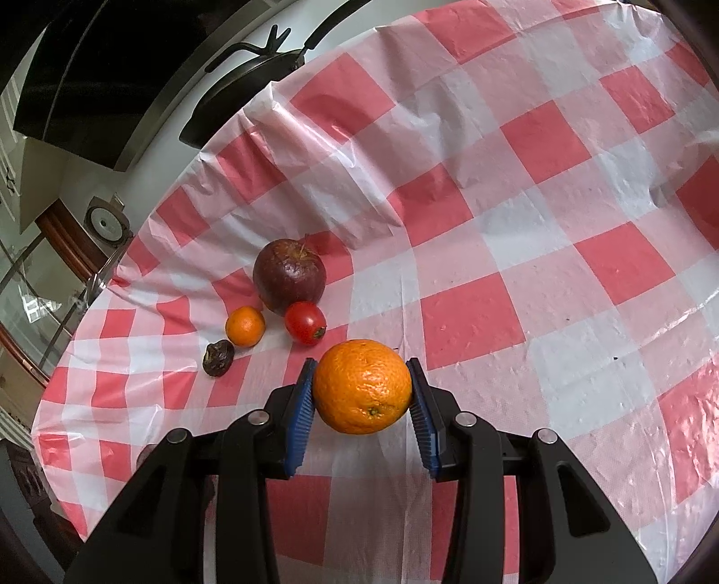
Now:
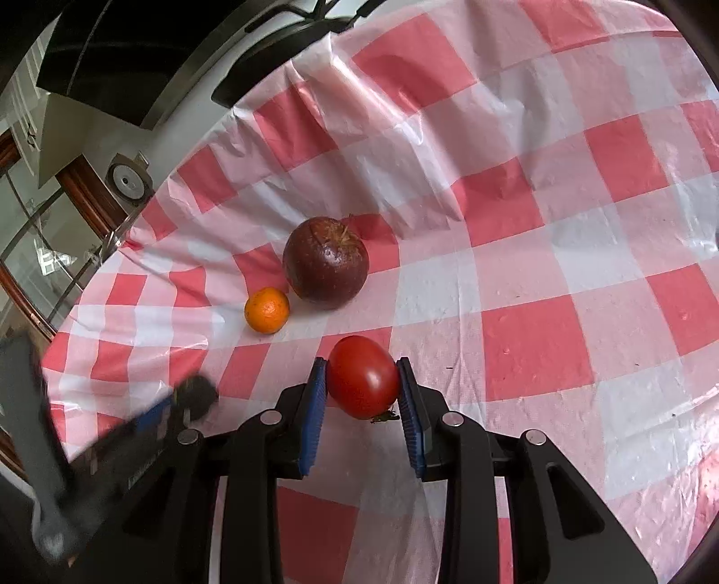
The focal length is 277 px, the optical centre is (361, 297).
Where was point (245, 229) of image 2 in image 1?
[220, 257]
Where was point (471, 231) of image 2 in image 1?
[410, 233]
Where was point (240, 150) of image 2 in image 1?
[208, 189]
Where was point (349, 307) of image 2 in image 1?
hidden
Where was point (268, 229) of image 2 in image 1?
[239, 255]
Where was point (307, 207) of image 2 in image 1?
[270, 233]
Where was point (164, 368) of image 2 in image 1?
[158, 392]
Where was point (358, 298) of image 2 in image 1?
[321, 306]
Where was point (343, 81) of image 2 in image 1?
[285, 123]
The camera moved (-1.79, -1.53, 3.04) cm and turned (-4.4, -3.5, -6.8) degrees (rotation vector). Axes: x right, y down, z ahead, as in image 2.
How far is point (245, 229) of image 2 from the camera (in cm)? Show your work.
Same point in image 1: (220, 257)
Lens distortion: too large to triangulate
Estimated depth ~ 23.6 cm
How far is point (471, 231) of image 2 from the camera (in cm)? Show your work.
Same point in image 1: (410, 233)
Lens distortion: too large to triangulate
Estimated depth ~ 18.5 cm
